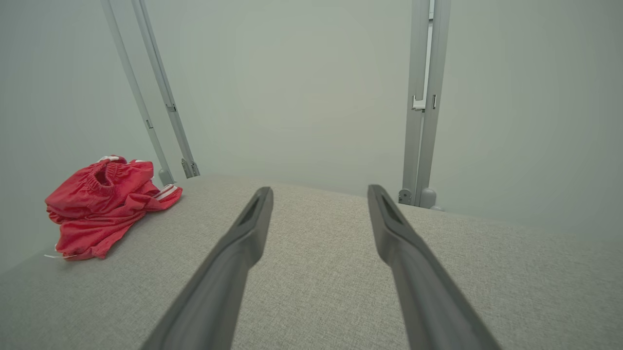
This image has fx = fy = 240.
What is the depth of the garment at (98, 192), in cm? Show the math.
Physical size ≈ 12.3 cm
Edges: (80, 169), (127, 229)
Apparent size = √((127 - 80)² + (229 - 169)²) = 76 px
Depth = focal length · physical size / apparent size = 240 · 12.3 / 76 = 38.8 cm
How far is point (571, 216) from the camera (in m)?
0.536
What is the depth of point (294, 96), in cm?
74.8
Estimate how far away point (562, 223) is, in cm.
55.0
